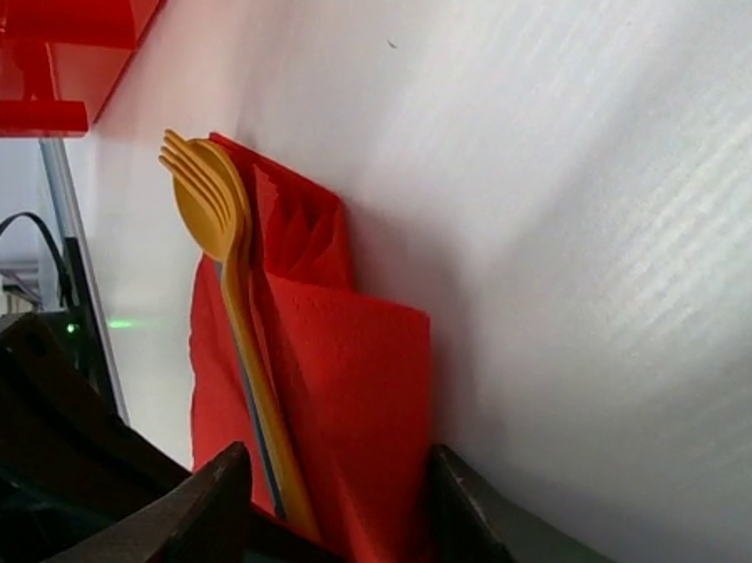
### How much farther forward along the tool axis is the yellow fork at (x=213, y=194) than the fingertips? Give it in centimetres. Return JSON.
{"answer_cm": 12.3}

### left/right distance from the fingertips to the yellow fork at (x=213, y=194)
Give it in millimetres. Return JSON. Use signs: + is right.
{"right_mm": -48}

